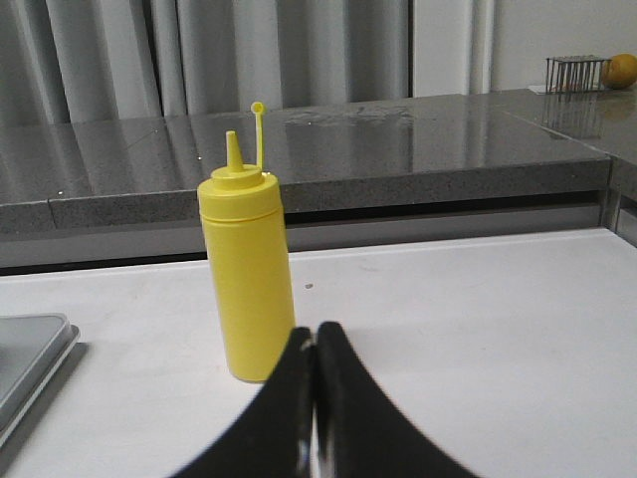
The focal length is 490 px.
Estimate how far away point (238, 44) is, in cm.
112.8
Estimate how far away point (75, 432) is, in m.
0.367
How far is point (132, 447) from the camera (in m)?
0.350
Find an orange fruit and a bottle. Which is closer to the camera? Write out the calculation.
Orange fruit: pixel (620, 70), depth ≈ 98.5 cm
Bottle: pixel (240, 198), depth ≈ 34.1 cm
Comparison: 34.1 < 98.5
Closer to the camera: bottle
